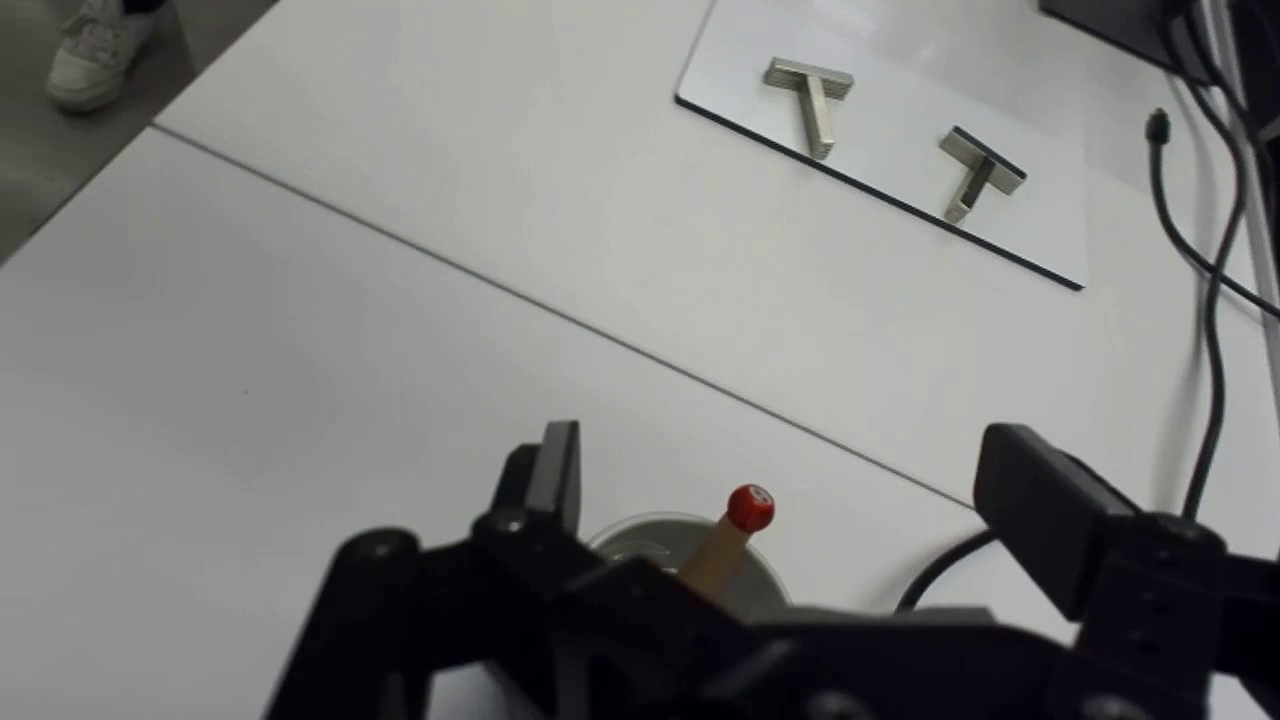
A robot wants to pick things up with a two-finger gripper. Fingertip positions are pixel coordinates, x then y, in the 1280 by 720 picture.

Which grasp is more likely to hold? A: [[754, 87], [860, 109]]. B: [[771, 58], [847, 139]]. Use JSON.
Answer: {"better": "A", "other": "slips"}

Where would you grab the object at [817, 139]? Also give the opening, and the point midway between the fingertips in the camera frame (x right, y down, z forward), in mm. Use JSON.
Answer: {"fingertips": [[785, 109], [835, 121]], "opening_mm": 34, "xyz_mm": [108, -154, 462]}

